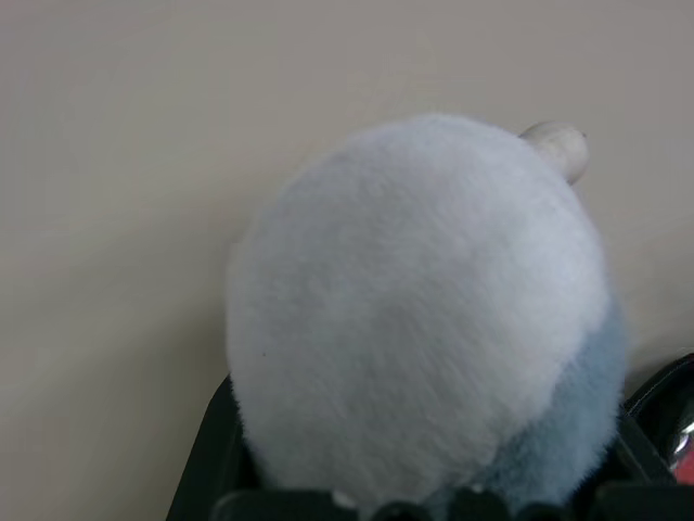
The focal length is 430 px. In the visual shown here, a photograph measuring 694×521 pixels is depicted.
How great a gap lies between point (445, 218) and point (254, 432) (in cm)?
4.3

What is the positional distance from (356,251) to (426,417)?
25mm

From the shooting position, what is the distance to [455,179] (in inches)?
2.38

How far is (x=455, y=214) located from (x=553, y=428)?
33 millimetres

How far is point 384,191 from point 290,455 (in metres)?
0.041

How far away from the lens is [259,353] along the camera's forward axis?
64 millimetres

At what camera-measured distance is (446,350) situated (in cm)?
5.6

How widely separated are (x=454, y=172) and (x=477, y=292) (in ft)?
0.058

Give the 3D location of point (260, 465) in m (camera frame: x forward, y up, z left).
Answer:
(0.064, -0.031, 0.013)

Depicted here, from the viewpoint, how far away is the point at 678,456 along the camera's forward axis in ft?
0.400

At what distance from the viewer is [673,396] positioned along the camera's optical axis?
0.133 metres

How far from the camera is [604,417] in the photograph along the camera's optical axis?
0.062 meters

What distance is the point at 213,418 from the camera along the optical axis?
65 millimetres

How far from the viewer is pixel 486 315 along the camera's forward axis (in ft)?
0.183

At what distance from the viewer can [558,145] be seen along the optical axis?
0.269 feet

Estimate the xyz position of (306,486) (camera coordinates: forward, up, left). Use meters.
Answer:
(0.060, -0.032, 0.006)

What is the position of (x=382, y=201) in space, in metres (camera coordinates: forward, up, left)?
(0.061, 0.009, -0.005)

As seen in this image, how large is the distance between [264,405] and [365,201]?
34 millimetres
